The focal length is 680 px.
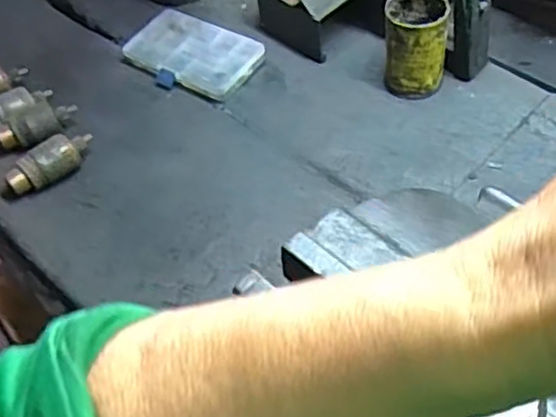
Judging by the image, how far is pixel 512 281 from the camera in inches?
6.32

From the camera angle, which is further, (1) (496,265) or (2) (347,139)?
(2) (347,139)

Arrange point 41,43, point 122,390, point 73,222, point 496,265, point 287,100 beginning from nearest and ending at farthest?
point 496,265, point 122,390, point 73,222, point 287,100, point 41,43

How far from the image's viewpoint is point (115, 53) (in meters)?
0.964

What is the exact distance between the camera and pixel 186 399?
0.642ft

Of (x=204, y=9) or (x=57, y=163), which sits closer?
(x=57, y=163)

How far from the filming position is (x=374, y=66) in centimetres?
88.7

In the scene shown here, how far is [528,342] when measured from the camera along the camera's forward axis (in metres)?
0.155

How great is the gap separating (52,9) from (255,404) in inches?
38.61

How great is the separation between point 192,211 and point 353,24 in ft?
1.148

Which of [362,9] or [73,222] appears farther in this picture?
[362,9]

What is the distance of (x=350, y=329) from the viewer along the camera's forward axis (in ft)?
0.581

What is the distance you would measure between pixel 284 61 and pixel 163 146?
193 mm

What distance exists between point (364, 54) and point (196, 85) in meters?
0.224

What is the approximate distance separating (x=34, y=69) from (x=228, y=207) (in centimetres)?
36.2

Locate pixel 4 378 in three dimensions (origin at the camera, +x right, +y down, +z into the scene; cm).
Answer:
(-8.3, 5.2, 22.2)

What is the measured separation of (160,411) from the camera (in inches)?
7.80

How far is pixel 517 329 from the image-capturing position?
155 mm

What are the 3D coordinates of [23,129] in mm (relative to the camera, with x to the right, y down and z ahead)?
(-301, -94, 843)

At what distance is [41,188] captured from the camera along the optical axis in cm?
80.5

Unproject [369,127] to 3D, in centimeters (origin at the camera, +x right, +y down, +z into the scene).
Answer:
(11.4, -10.1, 83.3)

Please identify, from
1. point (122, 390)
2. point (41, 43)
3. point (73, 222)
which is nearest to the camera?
point (122, 390)

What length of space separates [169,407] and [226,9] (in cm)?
87.7
